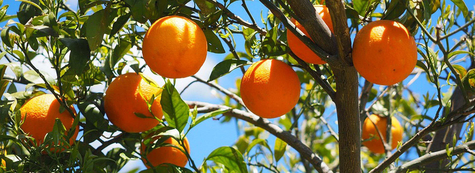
Before the grasp: does the ripe orange at pixel <384, 52> fit within a 3cm grip aperture? (yes/no) -> No
Before the grasp: does the green leaf at pixel <174, 107> fit within a 1.3cm grip aperture? (yes/no) -> No
Before the grasp: does the orange at pixel <175, 47> fit within a 3cm grip aperture? (yes/no) -> No
Work out whether the green leaf at pixel <174, 107> or the orange at pixel <175, 47> is the more distant one. -> green leaf
